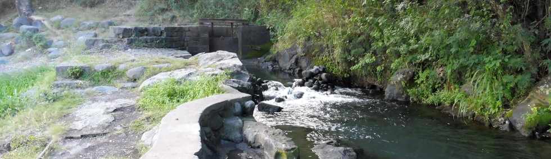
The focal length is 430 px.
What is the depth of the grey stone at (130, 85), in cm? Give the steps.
Opposite edges: (120, 85), (139, 85)
True span ≈ 26.1 cm
Apparent span = 139 - 120 = 19 px
Distance from the camera = focal length · true span / apparent span = 430 · 26.1 / 19 = 590.7 cm
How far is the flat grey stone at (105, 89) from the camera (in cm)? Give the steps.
Opposite edges: (91, 89), (118, 89)
True span ≈ 36.1 cm
Apparent span = 118 - 91 = 27 px
Distance from the camera = focal length · true span / apparent span = 430 · 36.1 / 27 = 574.9 cm
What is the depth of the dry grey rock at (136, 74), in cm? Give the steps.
Opposite edges: (128, 79), (145, 67)
True span ≈ 31.7 cm
Apparent span = √((145 - 128)² + (79 - 67)²) = 21 px
Distance from the camera = focal length · true span / apparent span = 430 · 31.7 / 21 = 649.1 cm
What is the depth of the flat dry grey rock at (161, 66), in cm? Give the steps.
Opposite edges: (152, 66), (171, 64)
True span ≈ 29.9 cm
Apparent span = √((171 - 152)² + (66 - 64)²) = 19 px
Distance from the camera = focal length · true span / apparent span = 430 · 29.9 / 19 = 676.7 cm
